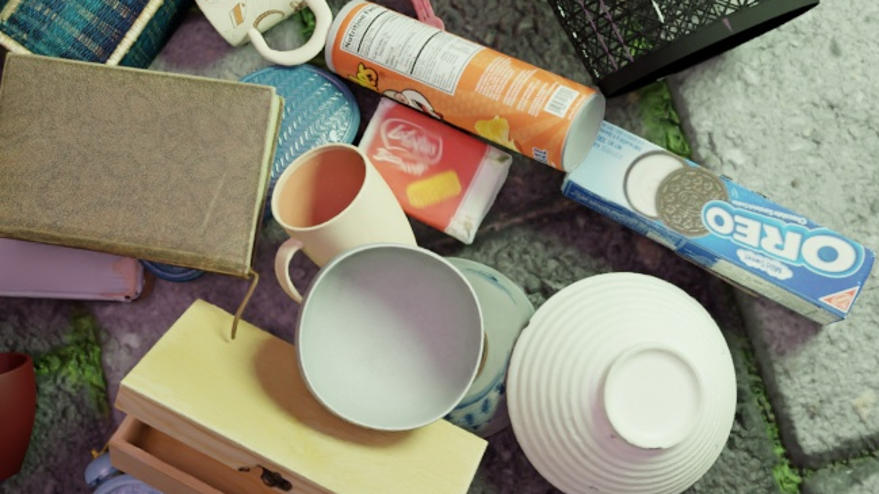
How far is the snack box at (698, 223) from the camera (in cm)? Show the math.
Edge pixels: (584, 158), (860, 292)
Real span across the view ≈ 23.1 cm
Span in pixels = sqrt((860 - 584)^2 + (292 - 158)^2) = 307 px
Focal length ≈ 1240 px
Distance = focal length * real span / span in pixels = 1240 * 23.1 / 307 = 93.3 cm
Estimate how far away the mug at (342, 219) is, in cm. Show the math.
Edge pixels: (275, 275), (405, 213)
Real span across the view ≈ 10.8 cm
Span in pixels = sqrt((405 - 275)^2 + (275 - 213)^2) = 144 px
Distance = focal length * real span / span in pixels = 1240 * 10.8 / 144 = 93.0 cm
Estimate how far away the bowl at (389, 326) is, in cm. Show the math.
Edge pixels: (294, 341), (484, 341)
Real span across the view ≈ 13.5 cm
Span in pixels = 484 - 294 = 190 px
Distance = focal length * real span / span in pixels = 1240 * 13.5 / 190 = 88.1 cm
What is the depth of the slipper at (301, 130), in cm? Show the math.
Edge pixels: (142, 262), (345, 82)
Real span across the view ≈ 21.5 cm
Span in pixels = sqrt((345 - 142)^2 + (262 - 82)^2) = 271 px
Distance = focal length * real span / span in pixels = 1240 * 21.5 / 271 = 98.4 cm
